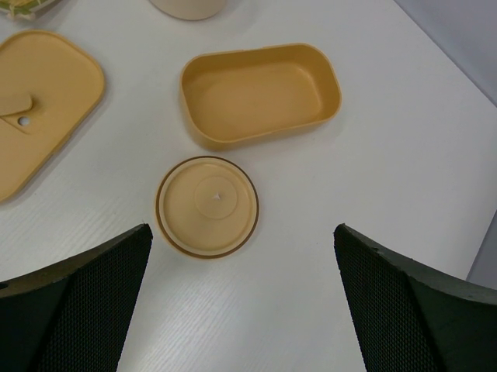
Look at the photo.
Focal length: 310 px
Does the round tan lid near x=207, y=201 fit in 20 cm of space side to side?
yes
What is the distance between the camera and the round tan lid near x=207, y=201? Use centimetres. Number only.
32.7
